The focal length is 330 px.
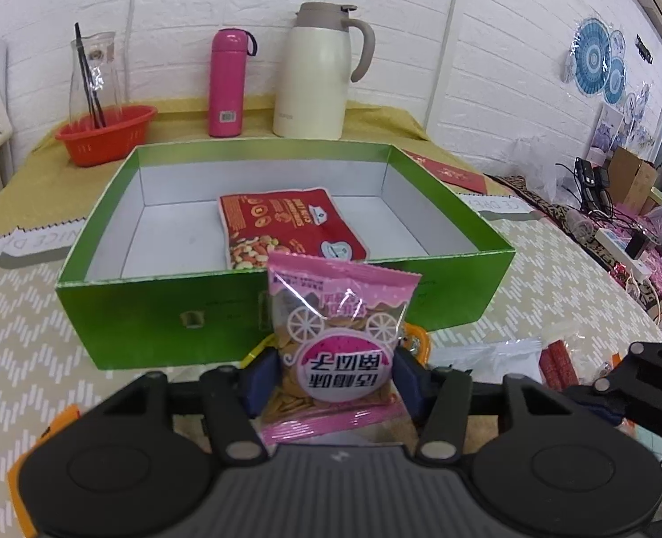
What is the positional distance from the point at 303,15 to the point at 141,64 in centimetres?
31.1

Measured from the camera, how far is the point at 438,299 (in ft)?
0.69

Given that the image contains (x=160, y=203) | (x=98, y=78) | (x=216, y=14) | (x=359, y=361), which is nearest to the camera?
(x=359, y=361)

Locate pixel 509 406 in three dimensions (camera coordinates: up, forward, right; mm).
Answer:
(-36, 72, 46)

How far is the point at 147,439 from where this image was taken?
2.24 inches

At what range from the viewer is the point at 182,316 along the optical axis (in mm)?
157

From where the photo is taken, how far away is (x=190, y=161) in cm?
30.0

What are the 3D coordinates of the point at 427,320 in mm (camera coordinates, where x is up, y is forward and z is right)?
(-35, 222, 67)

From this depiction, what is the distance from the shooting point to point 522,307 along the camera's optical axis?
26.6 centimetres

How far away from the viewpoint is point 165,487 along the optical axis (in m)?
0.04

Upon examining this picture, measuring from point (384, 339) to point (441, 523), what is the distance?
0.10 metres

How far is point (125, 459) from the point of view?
5.0cm

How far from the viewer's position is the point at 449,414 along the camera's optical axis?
7.1 centimetres

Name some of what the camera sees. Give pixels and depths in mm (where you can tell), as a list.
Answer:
- cream thermos jug [317, 73]: 489 mm
- red nut packet [284, 227]: 280 mm
- green box [163, 307]: 149 mm
- pink flask [228, 84]: 486 mm
- glass carafe [93, 73]
- red basket [106, 133]: 368 mm

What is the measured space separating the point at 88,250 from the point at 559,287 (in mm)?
423

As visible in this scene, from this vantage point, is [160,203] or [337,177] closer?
[160,203]

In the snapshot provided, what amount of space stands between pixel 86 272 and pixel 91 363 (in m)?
0.06

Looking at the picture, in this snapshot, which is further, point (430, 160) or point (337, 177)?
point (430, 160)
